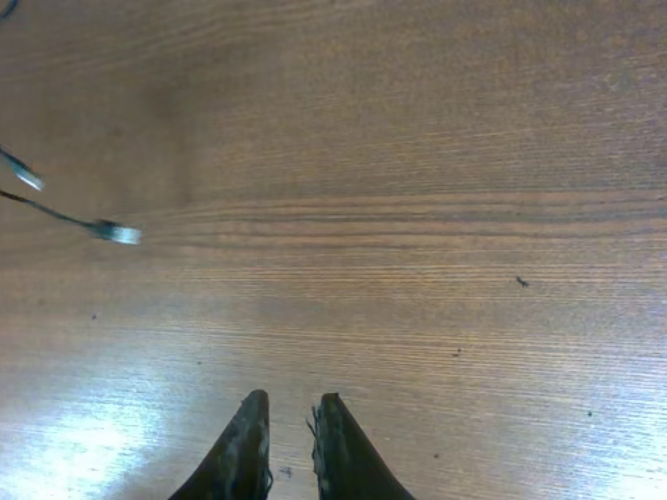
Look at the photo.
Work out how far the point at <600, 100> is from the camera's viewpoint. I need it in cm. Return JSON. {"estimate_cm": 28.3}
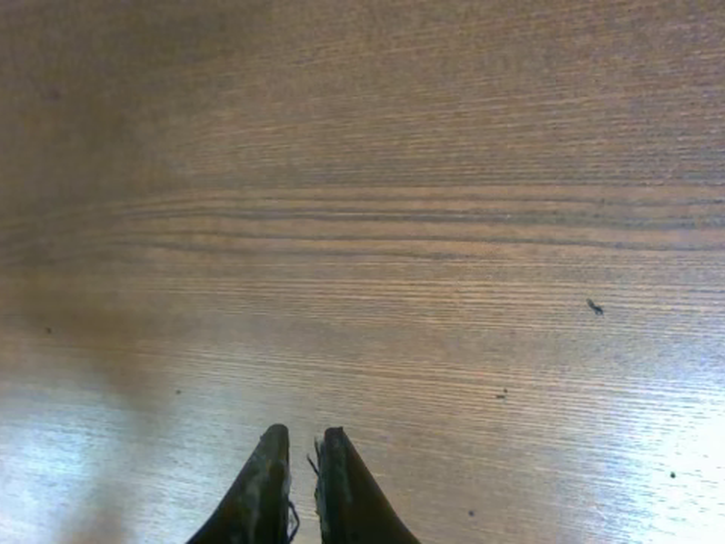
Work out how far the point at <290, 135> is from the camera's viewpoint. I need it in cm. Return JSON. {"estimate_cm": 26.8}
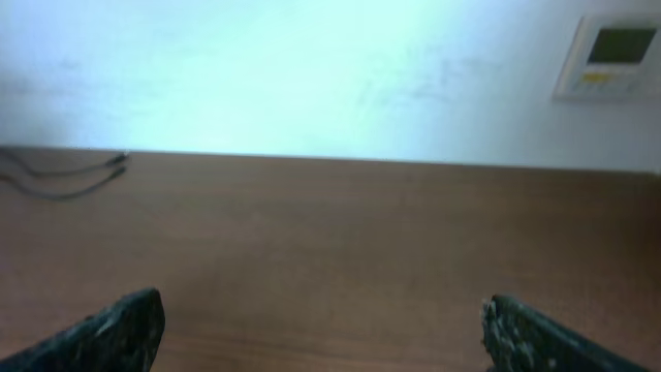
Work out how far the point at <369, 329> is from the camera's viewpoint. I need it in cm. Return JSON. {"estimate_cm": 35.1}
